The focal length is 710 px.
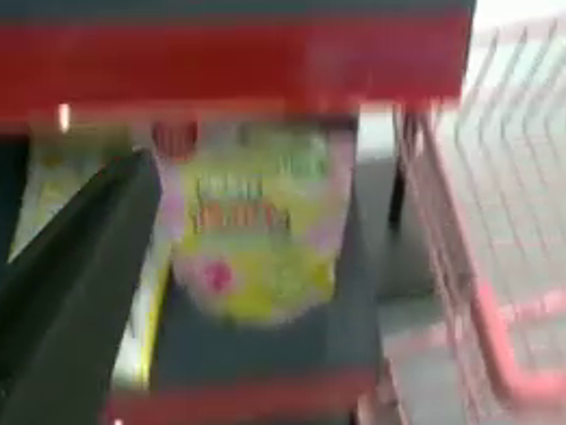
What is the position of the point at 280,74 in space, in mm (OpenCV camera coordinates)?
(-1, -56, 291)

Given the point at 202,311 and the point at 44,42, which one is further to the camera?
the point at 202,311

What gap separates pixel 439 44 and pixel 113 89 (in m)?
0.13

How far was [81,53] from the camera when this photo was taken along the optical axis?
11.14 inches

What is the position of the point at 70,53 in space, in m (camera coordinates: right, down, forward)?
(-0.080, -0.061, 0.283)

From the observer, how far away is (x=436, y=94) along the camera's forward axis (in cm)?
30.0

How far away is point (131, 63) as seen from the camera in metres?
0.29

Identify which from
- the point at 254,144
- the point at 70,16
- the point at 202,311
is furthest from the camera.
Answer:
the point at 202,311

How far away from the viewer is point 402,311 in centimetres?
120.8

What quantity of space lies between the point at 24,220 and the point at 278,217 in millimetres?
274

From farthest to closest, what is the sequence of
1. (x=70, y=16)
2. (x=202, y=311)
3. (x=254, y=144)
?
(x=202, y=311) → (x=254, y=144) → (x=70, y=16)

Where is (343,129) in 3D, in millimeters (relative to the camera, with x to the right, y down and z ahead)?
(46, -62, 531)

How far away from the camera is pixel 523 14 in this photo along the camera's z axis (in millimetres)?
1731

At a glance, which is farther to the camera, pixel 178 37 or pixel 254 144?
pixel 254 144

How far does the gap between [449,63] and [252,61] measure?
0.269 feet

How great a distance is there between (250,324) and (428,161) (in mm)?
230

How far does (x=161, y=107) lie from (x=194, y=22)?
0.04 meters

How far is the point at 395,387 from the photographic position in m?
1.11

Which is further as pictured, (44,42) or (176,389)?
(176,389)

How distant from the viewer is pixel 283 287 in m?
0.62

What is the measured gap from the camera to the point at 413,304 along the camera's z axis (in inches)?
47.70

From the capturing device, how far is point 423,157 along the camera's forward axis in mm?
553
